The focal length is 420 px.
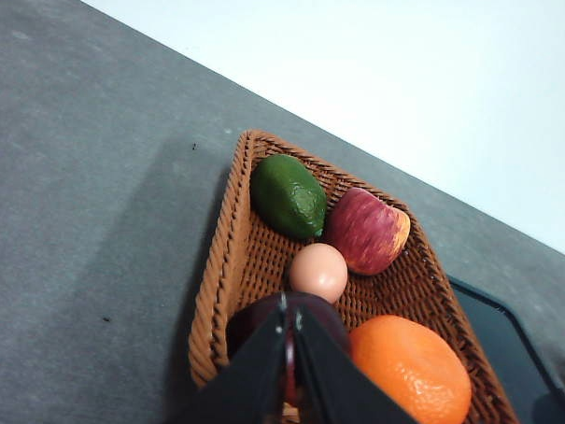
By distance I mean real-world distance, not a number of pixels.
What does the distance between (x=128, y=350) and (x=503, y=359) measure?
1.196 ft

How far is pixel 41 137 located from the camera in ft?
1.13

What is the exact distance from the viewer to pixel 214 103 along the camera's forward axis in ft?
1.91

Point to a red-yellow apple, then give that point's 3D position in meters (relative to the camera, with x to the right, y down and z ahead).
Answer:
[365,231], at (0.069, 0.016, 0.349)

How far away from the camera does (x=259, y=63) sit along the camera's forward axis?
2.252 ft

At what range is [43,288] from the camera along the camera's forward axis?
0.24m

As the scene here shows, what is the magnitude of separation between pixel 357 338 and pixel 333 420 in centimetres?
18.6

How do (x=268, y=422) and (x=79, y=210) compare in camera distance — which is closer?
(x=268, y=422)

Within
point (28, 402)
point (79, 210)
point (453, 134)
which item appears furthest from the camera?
point (453, 134)

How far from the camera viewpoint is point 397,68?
688mm

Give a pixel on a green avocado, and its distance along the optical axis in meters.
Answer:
[289,194], 0.354 meters

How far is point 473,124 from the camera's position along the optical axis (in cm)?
73.6

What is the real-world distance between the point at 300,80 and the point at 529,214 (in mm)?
529

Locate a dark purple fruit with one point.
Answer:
[255, 323]

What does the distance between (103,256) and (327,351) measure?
0.22 m

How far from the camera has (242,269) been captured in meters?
0.31

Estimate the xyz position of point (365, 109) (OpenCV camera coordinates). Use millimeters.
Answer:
(142, -175, 724)

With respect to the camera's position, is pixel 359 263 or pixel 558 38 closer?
pixel 359 263

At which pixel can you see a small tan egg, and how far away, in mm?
[318, 271], 297 mm

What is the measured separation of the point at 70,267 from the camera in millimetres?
259

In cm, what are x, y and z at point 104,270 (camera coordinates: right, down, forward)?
(-11.2, 3.7, 27.0)
